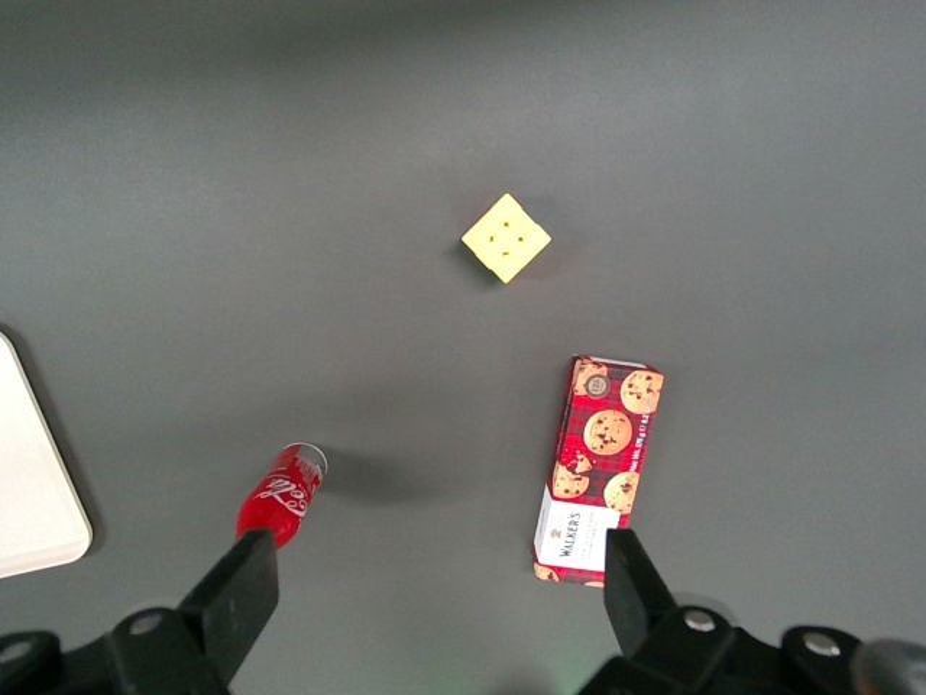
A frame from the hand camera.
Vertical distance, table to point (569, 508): 3.9 centimeters
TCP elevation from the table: 41.1 centimeters
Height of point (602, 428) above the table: 4.0 centimeters
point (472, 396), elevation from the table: 0.0 centimeters
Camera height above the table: 55.0 centimeters
